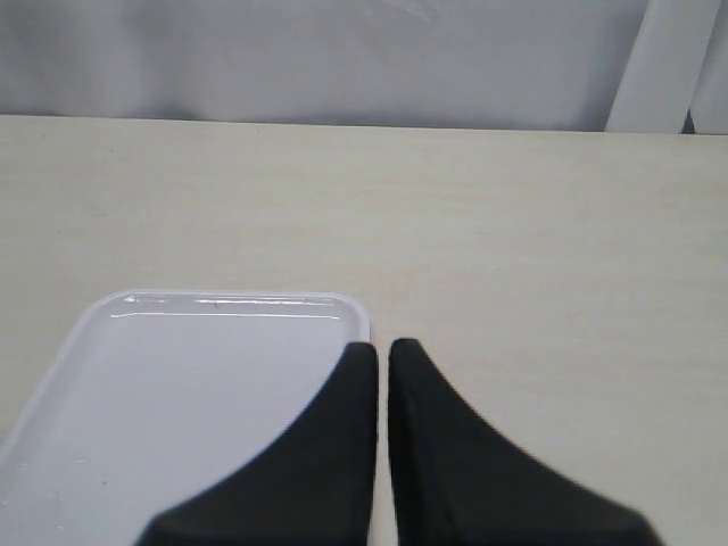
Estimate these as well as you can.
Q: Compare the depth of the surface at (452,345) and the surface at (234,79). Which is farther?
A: the surface at (234,79)
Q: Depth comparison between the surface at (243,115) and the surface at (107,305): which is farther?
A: the surface at (243,115)
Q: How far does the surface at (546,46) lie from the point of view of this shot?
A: 63.2 centimetres
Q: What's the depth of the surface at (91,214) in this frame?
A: 52.5 centimetres
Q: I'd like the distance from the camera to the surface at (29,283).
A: 43.9 centimetres
